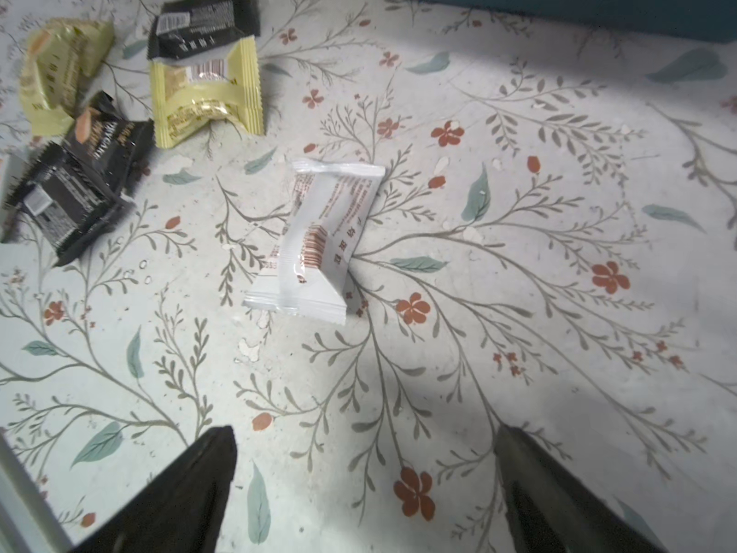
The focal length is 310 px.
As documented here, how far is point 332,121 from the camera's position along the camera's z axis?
0.197 meters

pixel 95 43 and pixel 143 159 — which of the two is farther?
pixel 95 43

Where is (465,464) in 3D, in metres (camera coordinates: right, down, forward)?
(0.041, 0.074, 0.133)

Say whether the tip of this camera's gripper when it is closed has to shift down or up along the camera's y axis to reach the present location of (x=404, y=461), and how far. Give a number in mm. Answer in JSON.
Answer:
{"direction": "down", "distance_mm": 27}

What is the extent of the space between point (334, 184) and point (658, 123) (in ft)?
0.545

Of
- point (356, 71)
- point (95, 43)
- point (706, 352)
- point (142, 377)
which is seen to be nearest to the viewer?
point (706, 352)

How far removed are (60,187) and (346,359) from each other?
0.234 metres

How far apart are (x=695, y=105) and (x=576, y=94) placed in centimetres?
5.2

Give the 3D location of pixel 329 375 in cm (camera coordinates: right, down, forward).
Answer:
(-1.9, 4.6, 15.4)

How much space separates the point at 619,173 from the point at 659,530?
0.458 ft

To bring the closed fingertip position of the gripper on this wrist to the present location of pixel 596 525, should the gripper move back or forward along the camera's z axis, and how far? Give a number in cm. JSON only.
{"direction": "back", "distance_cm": 3.4}

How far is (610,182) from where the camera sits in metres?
0.152

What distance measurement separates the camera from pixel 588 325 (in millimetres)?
138

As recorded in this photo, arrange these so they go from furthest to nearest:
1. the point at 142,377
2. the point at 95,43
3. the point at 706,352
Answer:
1. the point at 95,43
2. the point at 142,377
3. the point at 706,352

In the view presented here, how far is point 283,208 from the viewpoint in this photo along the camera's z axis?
0.614ft

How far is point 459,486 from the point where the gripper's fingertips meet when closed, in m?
0.062

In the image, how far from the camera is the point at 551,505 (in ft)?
0.239

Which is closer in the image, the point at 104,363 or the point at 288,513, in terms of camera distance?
the point at 288,513

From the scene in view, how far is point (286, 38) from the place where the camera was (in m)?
0.227

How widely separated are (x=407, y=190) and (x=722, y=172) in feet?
0.469

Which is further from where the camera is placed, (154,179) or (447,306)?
(154,179)

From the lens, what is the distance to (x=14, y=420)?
185 mm

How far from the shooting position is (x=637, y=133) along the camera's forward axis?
155mm

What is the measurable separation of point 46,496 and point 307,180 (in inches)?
8.53

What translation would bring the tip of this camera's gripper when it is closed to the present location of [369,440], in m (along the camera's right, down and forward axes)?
(0.001, 0.021, 0.047)

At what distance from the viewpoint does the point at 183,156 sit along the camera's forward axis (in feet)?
0.709

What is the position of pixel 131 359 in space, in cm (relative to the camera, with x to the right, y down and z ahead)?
(-14.0, 4.5, 18.0)
